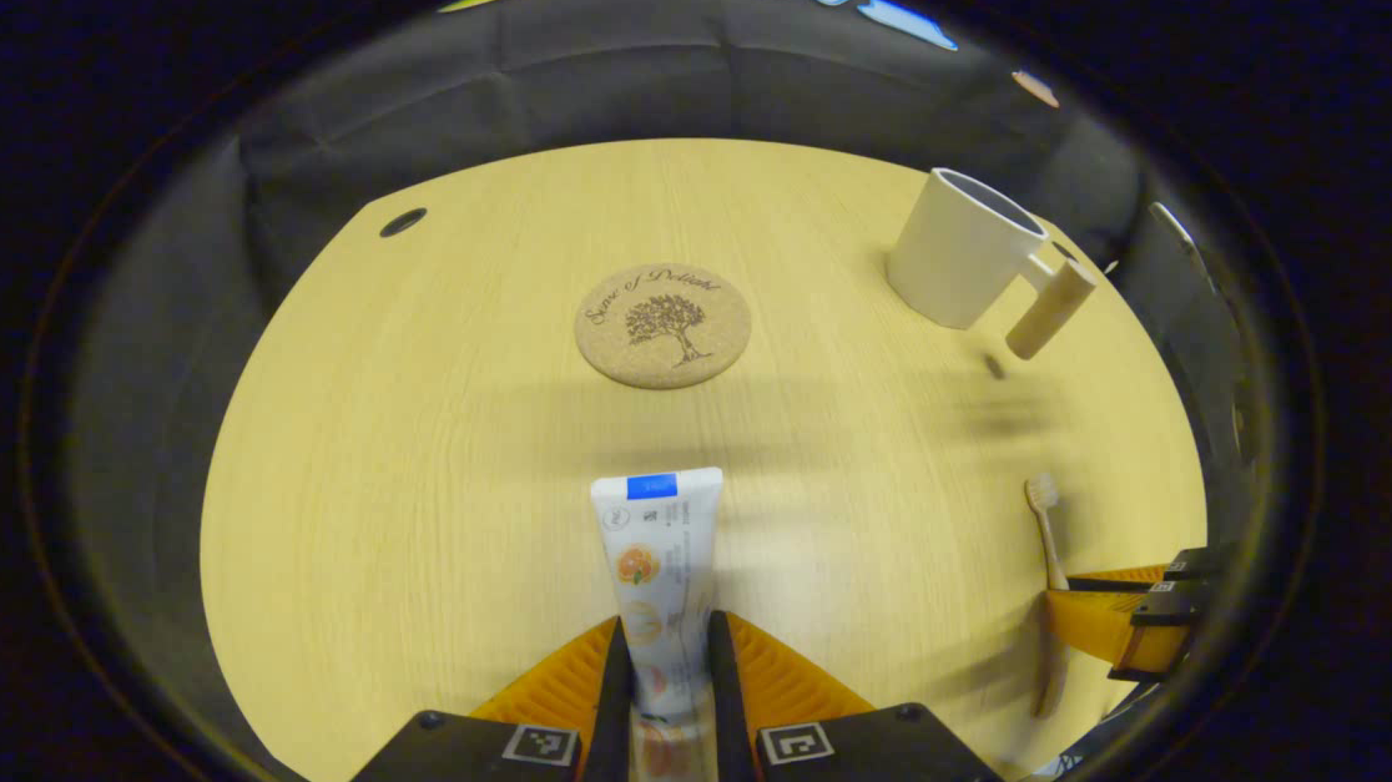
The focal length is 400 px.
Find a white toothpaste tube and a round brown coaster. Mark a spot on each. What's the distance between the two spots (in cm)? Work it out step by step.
White toothpaste tube: at (656, 506), depth: about 9.5 cm
Round brown coaster: at (662, 316), depth: about 19.2 cm
Gap in the image plane: about 9.2 cm
Depth gap = 19.2 - 9.5 = 9.7 cm
Total distance = sqrt(gap in the image plane^2 + depth gap^2) = sqrt(9.2^2 + 9.7^2) = 13.4 cm
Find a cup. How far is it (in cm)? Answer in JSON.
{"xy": [973, 238], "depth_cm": 13.3}
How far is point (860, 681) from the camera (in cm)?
12.4
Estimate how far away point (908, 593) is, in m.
0.139
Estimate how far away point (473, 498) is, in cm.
15.8
